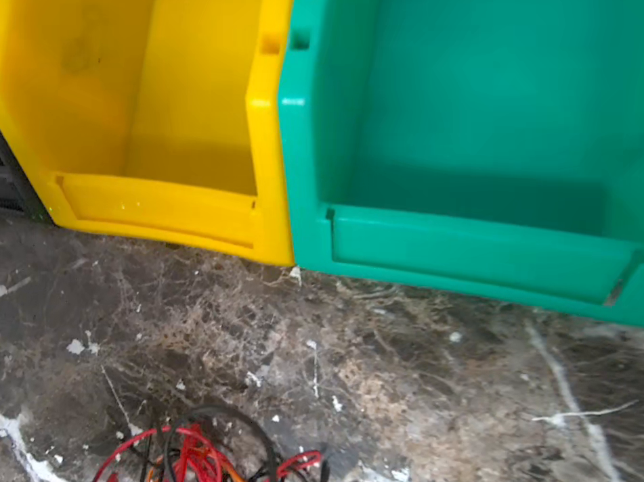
How far is the spot at pixel (x=123, y=411) from where the picture was taken? I need it in inches. Answer in JSON.
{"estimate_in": 8.6}
Which lies at a shorter distance from the camera: the spot at pixel (x=557, y=268) or the spot at pixel (x=364, y=403)? Answer in JSON.
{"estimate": "spot at pixel (x=557, y=268)"}
How far from the camera would you say the spot at pixel (x=632, y=167) is? I need it in inches. Answer in JSON.
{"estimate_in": 6.8}
The spot at pixel (x=460, y=196) or the spot at pixel (x=280, y=130), which one's closer? Answer in JSON.
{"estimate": "spot at pixel (x=280, y=130)"}
Straight-line distance, the spot at pixel (x=557, y=268) to the spot at pixel (x=589, y=65)? I need it in inches. Answer in JSON.
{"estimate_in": 3.4}
What depth would a depth sensor at the camera report for the spot at pixel (x=589, y=65)? I need it in inches. Answer in JSON.
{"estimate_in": 7.6}
